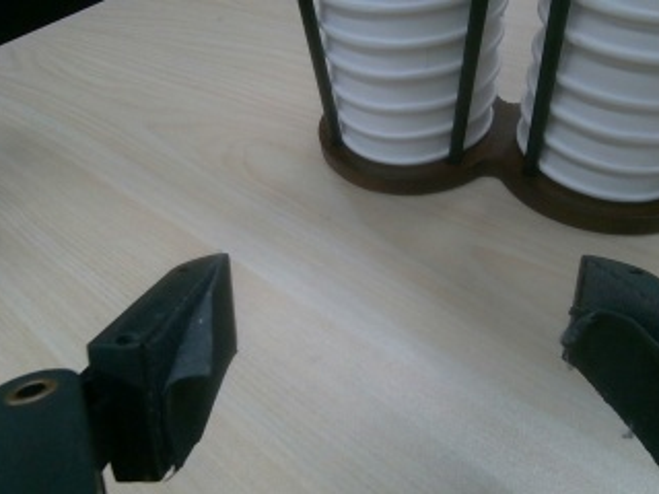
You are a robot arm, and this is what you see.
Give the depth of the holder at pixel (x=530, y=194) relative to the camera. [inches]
It's 8.1 in away.
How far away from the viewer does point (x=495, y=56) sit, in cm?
That's 20.2 cm.
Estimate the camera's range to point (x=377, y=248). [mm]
Estimated at 212 mm.
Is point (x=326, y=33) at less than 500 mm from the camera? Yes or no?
Yes.
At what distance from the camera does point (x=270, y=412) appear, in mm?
168 mm from the camera.
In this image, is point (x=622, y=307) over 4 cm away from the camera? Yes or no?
Yes.
